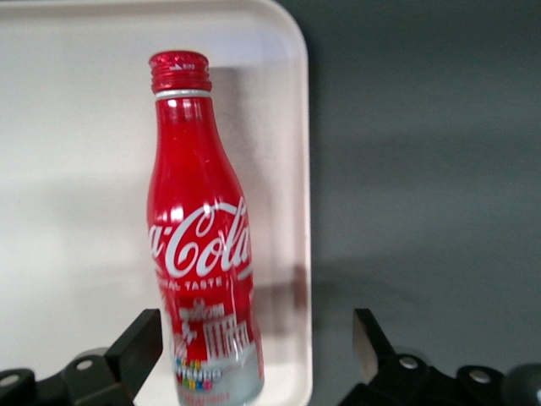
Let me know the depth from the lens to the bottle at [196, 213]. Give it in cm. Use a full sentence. The z-distance from the camera to the bottle at [196, 213] is 15.2 cm.
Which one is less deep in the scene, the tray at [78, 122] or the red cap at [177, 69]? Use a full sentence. Of the two, the tray at [78, 122] and the red cap at [177, 69], the one nearest the camera is the red cap.
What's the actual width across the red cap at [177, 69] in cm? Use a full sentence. Measured across, the red cap at [177, 69] comes to 1.7 cm.
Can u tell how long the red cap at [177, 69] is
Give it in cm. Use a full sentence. Taking its longest dimension, the red cap at [177, 69] measures about 2.6 cm.
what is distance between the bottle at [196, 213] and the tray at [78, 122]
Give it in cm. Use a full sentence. distance from the bottle at [196, 213] to the tray at [78, 122] is roughly 10.4 cm
